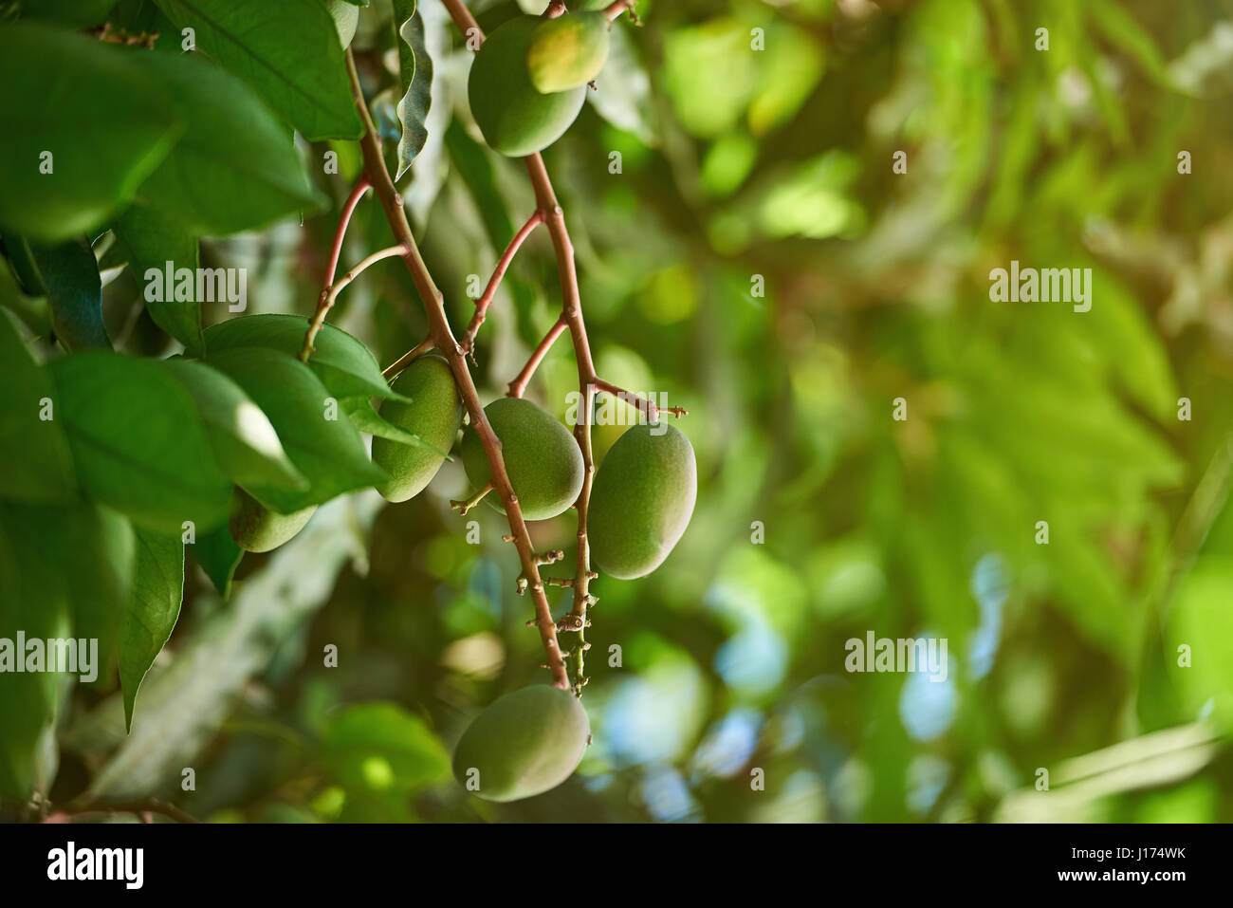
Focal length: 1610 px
Question: Which lies at the greater depth: the glossy green leaf located at (149, 609) or the reddish-brown branch located at (460, 375)?
Answer: For the glossy green leaf located at (149, 609) versus the reddish-brown branch located at (460, 375), the deeper object is the reddish-brown branch.

Question: Which lies at the greater depth: pixel (178, 413) or the green mango located at (641, 500)?
Answer: For pixel (178, 413) versus the green mango located at (641, 500), the deeper object is the green mango located at (641, 500).

Question: How far from the camera would you say pixel (295, 418) is?
Answer: Pixel (295, 418) appears at a camera distance of 658 millimetres.

Question: Work out how far pixel (29, 61) is from the camera's viewpoint.
Answer: From the look of it, pixel (29, 61) is 574 millimetres from the camera.

Question: Range to pixel (82, 397)?
Answer: Along the camera's viewing axis, pixel (82, 397) is 599 millimetres out.

